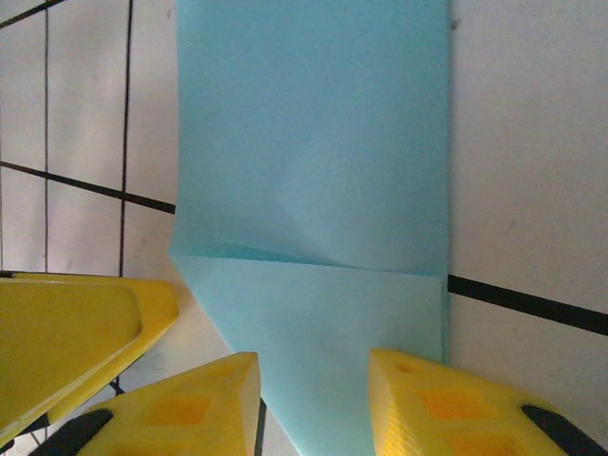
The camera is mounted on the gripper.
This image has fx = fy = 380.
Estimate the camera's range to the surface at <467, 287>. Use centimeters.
Close to 8.4 centimeters.
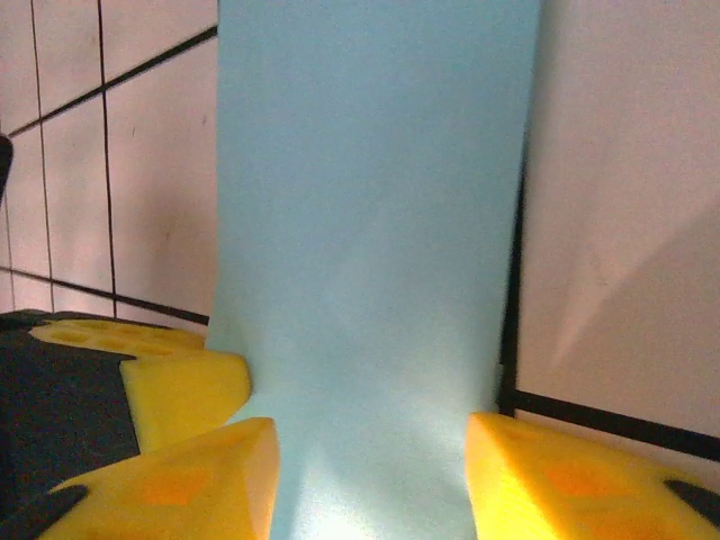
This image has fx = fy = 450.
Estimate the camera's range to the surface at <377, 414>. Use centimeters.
Close to 11.4 centimeters.
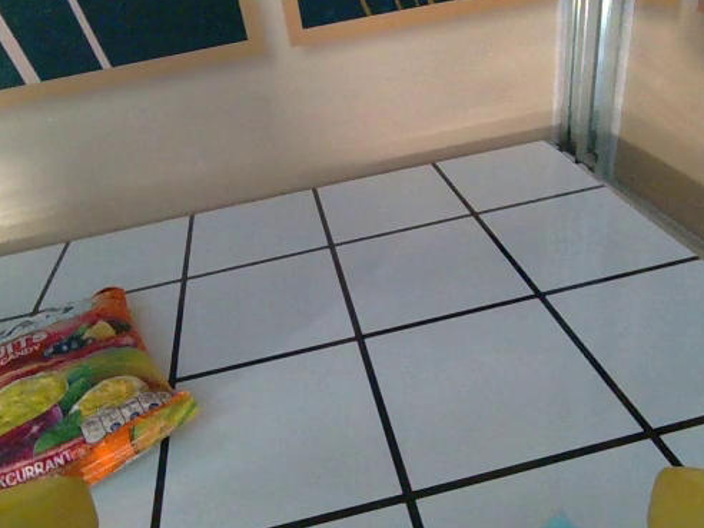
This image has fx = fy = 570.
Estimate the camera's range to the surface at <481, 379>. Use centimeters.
Close to 26.0 centimeters.
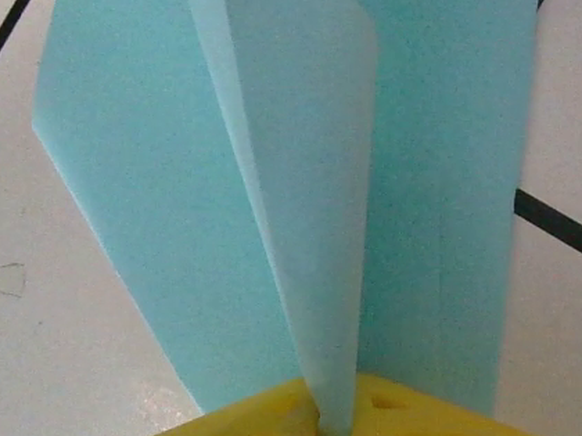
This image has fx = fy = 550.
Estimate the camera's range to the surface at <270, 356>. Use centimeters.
Close to 10.2 centimeters.
